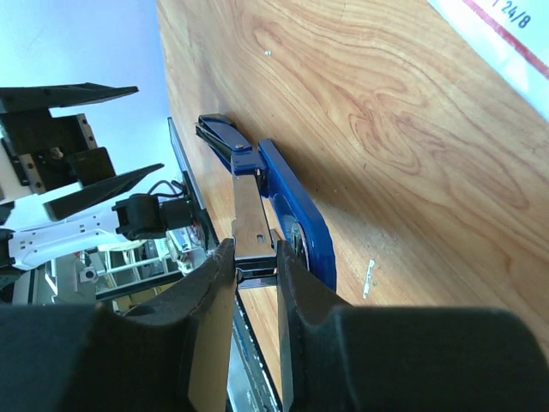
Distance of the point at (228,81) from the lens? The point at (228,81) lies at roughly 0.316 metres from the camera.
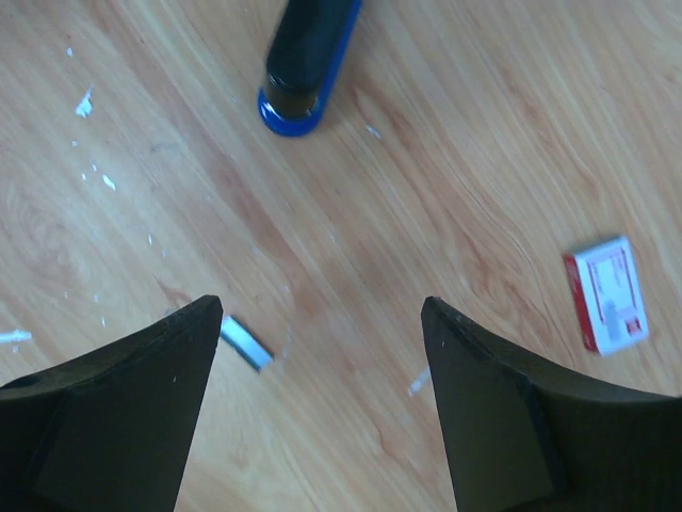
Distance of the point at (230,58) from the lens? The point at (230,58) lies at roughly 0.230 metres from the camera.
